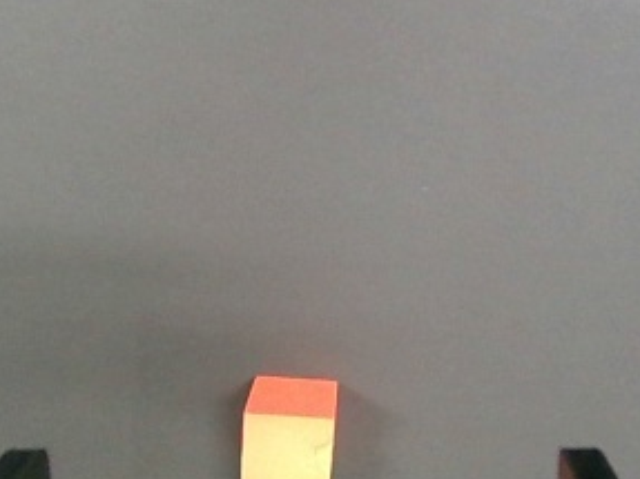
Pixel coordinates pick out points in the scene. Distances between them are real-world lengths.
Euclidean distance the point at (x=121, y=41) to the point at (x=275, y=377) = 26.3 cm
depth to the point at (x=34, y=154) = 60.9 cm
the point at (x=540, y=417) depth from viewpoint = 63.7 cm
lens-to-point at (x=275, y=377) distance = 63.9 cm
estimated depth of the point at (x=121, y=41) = 58.4 cm
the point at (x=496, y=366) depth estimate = 62.9 cm
